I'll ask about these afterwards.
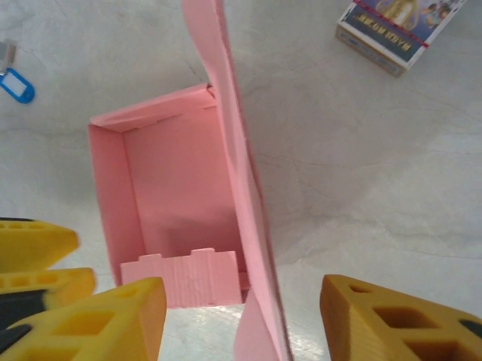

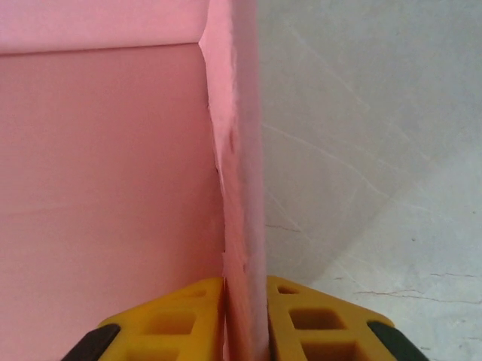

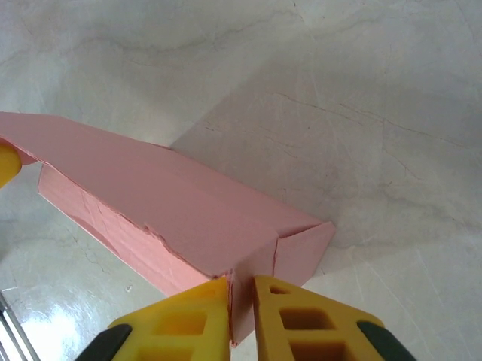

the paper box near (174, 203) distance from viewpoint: 11.4 cm.
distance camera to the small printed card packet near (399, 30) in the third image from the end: 19.8 cm.
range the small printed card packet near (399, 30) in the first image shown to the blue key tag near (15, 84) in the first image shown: 35.7 cm.
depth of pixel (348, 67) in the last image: 19.2 cm.
